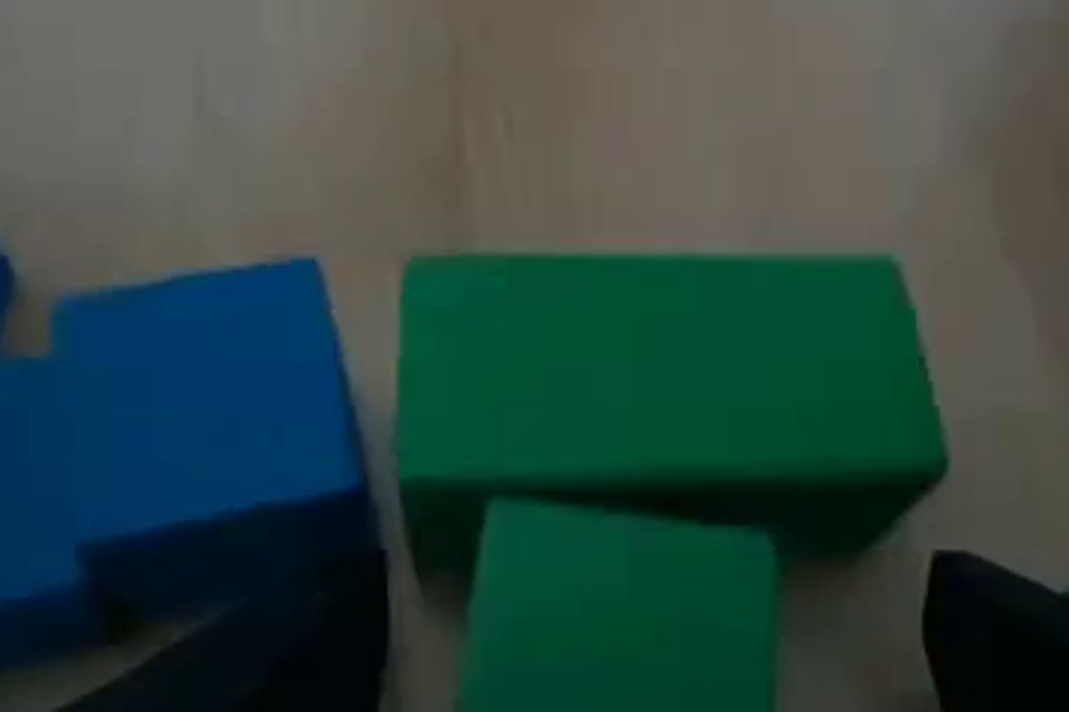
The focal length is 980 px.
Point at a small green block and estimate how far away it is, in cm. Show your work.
Position in the image: (614, 665)
Edge pixels: (463, 653), (775, 693)
Size in pixels = sqrt((775 - 463)^2 + (693 - 653)^2) = 315 px
Real size: about 3.0 cm
Distance = focal length * real size / size in pixels = 980 * 3.0 / 315 = 9.3 cm
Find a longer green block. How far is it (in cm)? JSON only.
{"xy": [662, 398], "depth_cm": 10.6}
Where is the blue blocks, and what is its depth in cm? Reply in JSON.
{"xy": [19, 491], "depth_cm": 10.1}
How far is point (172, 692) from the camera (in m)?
0.071
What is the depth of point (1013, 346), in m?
0.148
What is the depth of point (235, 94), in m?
0.160
